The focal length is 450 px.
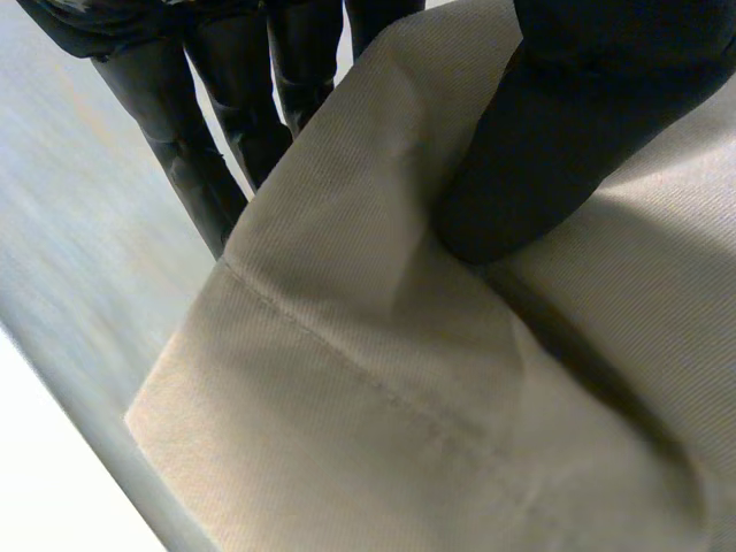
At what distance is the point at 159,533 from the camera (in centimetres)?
54.4

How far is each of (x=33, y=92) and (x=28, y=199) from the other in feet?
0.41

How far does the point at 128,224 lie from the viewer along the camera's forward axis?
0.53 meters

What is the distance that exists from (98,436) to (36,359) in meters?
0.12

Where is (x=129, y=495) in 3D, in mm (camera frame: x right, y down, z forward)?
(-289, 260, 539)

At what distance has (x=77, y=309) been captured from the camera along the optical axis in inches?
20.92

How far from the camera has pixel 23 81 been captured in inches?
20.31

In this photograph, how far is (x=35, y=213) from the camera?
523mm

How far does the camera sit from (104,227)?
52.9 centimetres

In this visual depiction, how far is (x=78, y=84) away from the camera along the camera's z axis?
0.52m

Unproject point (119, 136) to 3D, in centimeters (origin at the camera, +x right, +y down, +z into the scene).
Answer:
(-29.3, -16.9, 52.5)

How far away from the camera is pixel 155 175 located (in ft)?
1.74

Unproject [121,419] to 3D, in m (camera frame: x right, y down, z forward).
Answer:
(-0.299, 0.168, 0.540)

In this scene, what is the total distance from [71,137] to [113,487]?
41.3 centimetres

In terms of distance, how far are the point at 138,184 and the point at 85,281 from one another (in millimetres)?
131

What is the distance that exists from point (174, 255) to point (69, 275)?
12.4 centimetres

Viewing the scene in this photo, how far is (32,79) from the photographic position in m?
0.52
